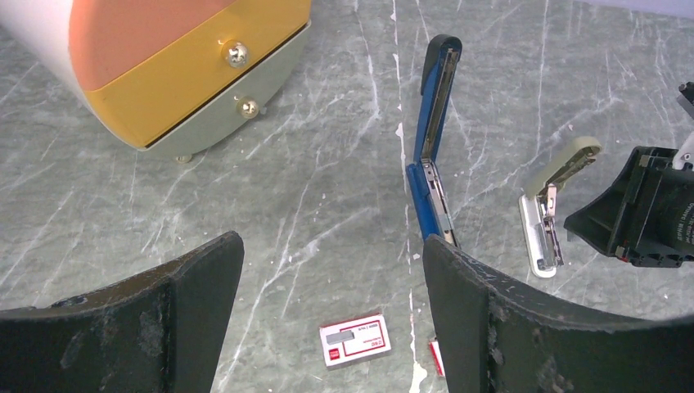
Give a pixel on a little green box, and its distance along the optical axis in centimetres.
not in this picture
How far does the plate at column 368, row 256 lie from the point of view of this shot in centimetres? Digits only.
not found
